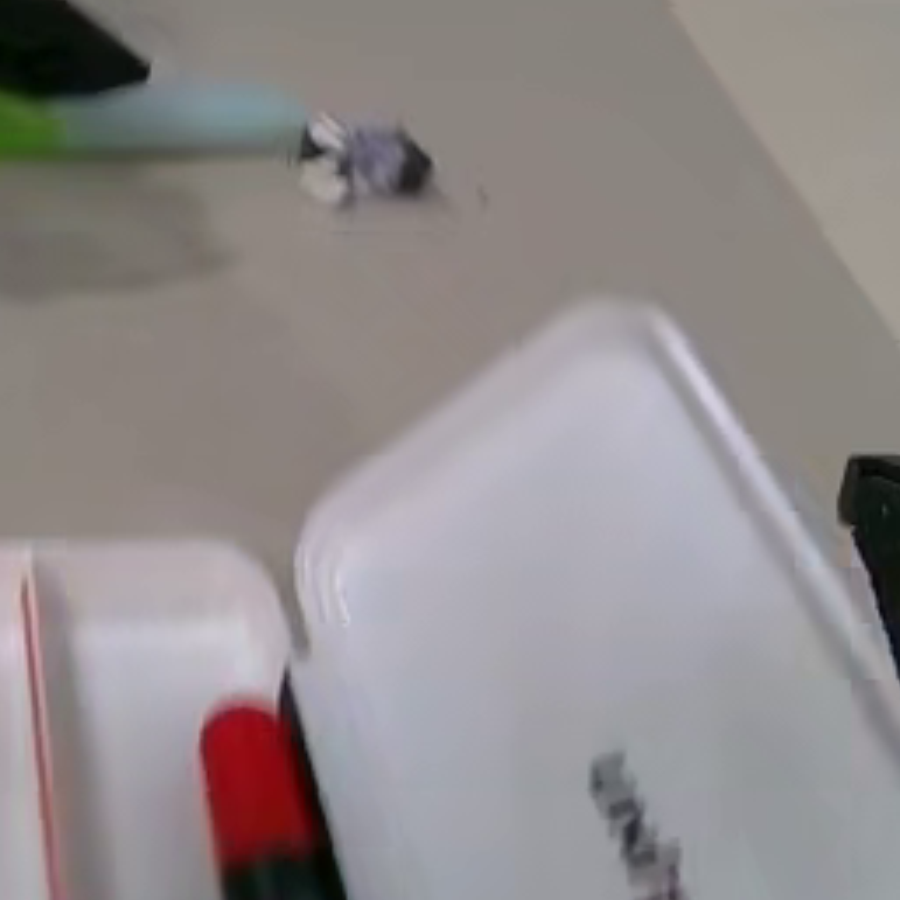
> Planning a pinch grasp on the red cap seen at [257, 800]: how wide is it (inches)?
0.6 in.
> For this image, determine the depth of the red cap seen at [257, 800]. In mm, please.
235 mm.
